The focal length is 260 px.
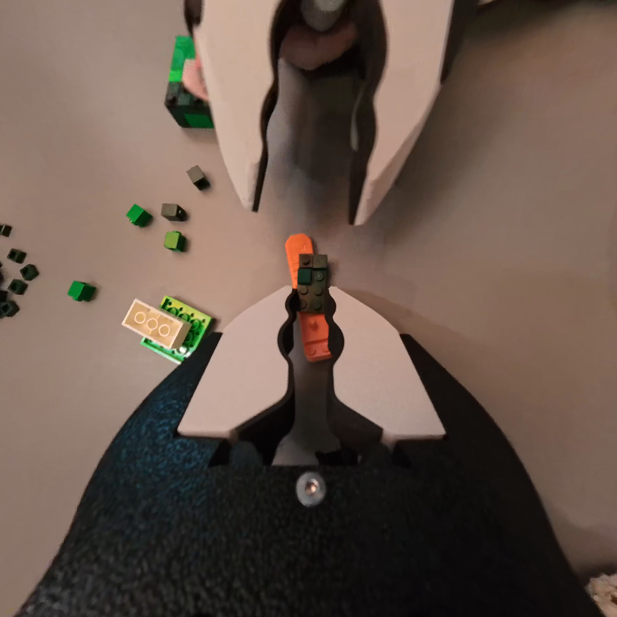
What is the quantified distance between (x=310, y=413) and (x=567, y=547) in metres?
0.139

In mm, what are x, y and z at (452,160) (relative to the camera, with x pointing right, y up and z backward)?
(86, 89, -155)

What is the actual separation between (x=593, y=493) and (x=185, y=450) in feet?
0.630

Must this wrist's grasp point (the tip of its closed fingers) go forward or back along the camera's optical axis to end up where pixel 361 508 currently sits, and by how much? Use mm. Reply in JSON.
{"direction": "back", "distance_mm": 97}

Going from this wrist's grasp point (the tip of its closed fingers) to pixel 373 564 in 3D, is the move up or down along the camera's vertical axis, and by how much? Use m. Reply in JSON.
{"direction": "down", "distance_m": 0.049}

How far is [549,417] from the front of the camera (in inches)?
5.28

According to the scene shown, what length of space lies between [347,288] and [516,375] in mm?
101

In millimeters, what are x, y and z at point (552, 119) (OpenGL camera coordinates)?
(144, 111, -152)

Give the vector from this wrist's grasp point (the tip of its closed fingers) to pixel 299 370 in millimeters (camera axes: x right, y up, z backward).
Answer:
(-5, -44, -5)

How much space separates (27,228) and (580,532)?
0.364 m

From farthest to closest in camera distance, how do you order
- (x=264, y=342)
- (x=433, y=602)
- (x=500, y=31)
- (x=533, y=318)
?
(x=500, y=31), (x=533, y=318), (x=264, y=342), (x=433, y=602)

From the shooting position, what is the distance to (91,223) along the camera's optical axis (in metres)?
0.171

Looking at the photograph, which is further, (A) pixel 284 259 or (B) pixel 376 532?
(A) pixel 284 259

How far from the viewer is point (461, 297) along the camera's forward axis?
0.477 ft

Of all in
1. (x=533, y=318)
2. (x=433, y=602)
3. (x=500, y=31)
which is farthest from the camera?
(x=500, y=31)

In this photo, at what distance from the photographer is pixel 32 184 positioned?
17.8 cm

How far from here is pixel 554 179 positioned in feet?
0.486

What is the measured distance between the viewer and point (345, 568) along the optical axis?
0.040 meters

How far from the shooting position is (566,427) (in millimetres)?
133

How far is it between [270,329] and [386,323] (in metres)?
0.045

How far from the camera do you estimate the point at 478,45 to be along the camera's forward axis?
16.2 centimetres

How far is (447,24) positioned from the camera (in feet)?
0.283

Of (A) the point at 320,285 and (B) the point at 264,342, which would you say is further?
(A) the point at 320,285

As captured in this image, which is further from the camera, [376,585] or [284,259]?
[284,259]

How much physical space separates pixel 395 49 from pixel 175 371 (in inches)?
5.01

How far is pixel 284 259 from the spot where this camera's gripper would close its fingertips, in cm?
2.9

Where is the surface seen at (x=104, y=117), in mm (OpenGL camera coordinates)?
(-141, 132, -179)
